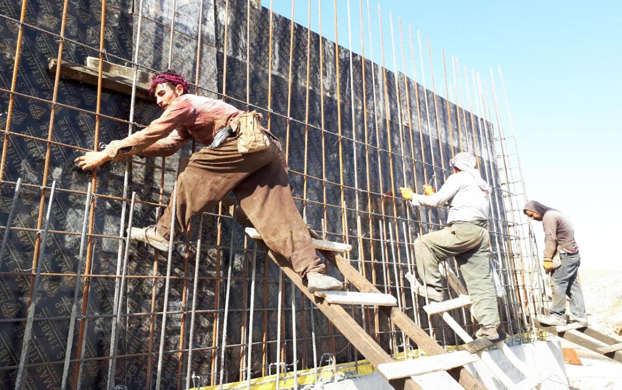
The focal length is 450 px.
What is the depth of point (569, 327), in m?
5.199
